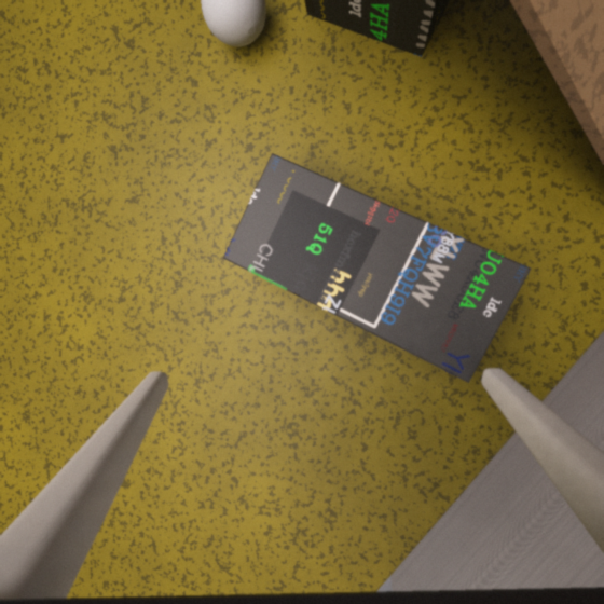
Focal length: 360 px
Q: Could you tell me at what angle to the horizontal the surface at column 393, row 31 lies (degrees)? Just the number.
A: 90
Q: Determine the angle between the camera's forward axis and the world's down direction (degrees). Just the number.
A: 10
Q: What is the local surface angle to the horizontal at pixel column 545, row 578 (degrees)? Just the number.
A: 90
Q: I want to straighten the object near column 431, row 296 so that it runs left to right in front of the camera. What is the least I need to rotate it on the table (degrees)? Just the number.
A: 27
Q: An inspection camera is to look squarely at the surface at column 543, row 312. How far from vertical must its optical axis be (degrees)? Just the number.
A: 0
